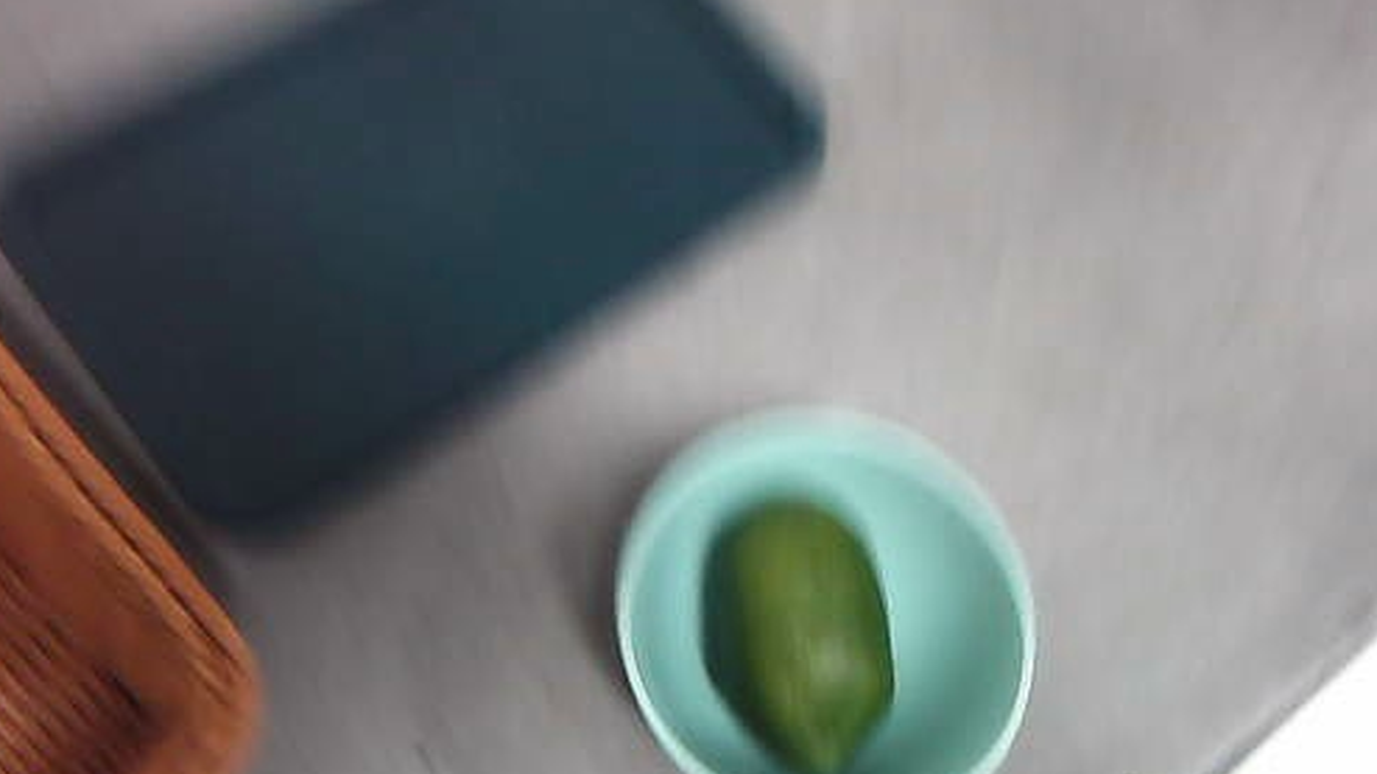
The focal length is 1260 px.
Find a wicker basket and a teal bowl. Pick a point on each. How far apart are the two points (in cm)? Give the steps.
Wicker basket: at (32, 672), depth ≈ 38.4 cm
Teal bowl: at (951, 568), depth ≈ 39.4 cm
Offset across the image ≈ 28.1 cm
Depth offset = 39.4 − 38.4 = 1.0 cm
Total distance = √(offset across the image² + depth offset²) = √(28.1² + 1.0²) = 28.1 cm
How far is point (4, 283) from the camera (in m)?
0.429
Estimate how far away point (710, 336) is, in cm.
45.4
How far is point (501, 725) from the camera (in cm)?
39.9
